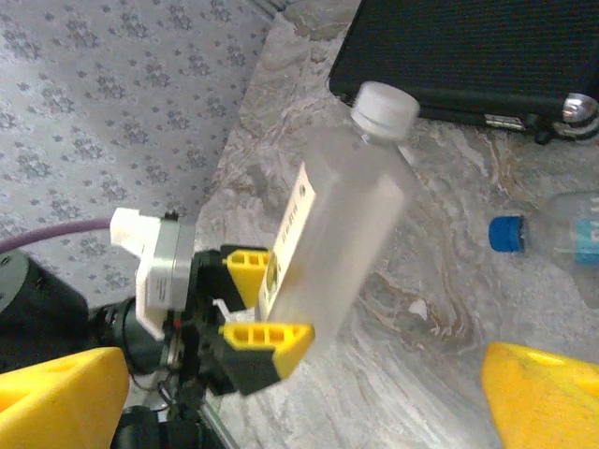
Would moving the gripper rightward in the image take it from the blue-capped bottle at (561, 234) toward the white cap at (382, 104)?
no
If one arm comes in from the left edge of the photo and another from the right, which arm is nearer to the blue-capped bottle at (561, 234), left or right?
right
